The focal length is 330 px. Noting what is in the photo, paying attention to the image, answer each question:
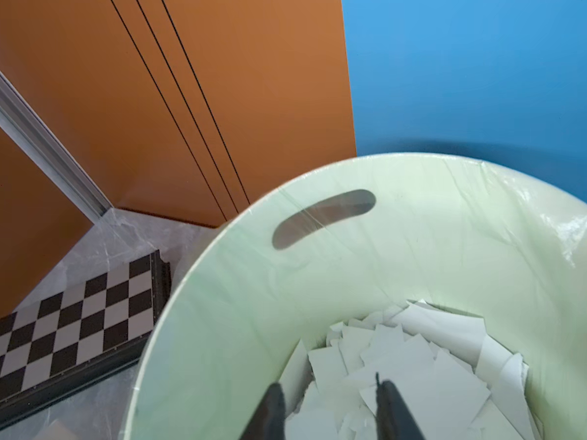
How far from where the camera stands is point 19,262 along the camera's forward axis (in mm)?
694

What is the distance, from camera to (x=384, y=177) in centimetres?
25.0

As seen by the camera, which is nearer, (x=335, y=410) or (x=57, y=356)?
(x=335, y=410)

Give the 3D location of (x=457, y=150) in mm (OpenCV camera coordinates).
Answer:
(187, -74, 352)

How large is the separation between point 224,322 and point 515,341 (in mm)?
242

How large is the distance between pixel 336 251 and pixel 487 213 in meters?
0.127

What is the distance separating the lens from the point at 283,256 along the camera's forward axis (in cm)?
26.9

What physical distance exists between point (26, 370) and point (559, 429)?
63.7 cm

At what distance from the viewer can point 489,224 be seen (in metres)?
0.230

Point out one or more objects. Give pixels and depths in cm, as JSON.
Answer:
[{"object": "pale green lined bin", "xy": [227, 281], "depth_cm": 23.2}, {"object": "folded chessboard", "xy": [48, 337], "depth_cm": 54.3}]

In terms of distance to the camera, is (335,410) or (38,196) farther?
(38,196)

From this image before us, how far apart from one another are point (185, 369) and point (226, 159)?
0.371 m

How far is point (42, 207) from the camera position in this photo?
2.344ft

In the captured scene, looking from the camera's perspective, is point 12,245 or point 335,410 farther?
point 12,245

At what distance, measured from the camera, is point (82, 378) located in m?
0.503

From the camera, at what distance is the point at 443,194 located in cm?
24.1

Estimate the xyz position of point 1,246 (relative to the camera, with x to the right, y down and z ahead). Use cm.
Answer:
(-52.1, 4.5, 66.5)

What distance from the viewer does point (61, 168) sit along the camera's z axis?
2.345 ft
